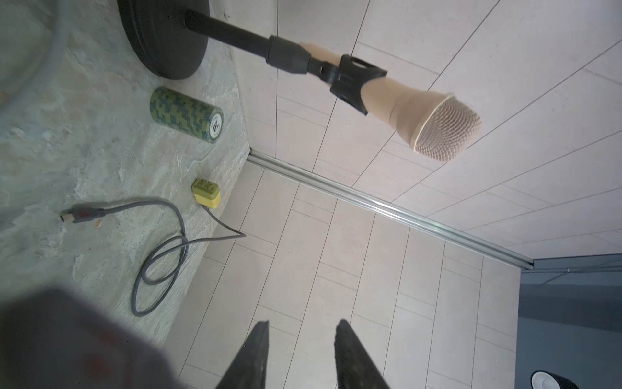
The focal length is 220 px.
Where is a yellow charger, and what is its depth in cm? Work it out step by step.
Pixel: (205, 191)
Opposite edges: (201, 204), (211, 181)
Size in pixels = √((211 - 201)² + (204 - 181)²) = 25 px
Physical size ≈ 4.5 cm
Distance = focal length × physical size / size in pixels = 220 × 4.5 / 25 = 39.6 cm
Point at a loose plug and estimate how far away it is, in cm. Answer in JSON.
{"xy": [78, 214], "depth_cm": 19.0}
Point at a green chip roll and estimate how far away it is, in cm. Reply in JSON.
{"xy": [186, 114], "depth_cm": 23.0}
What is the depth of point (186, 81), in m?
0.270
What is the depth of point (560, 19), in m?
0.227
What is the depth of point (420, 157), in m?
0.462
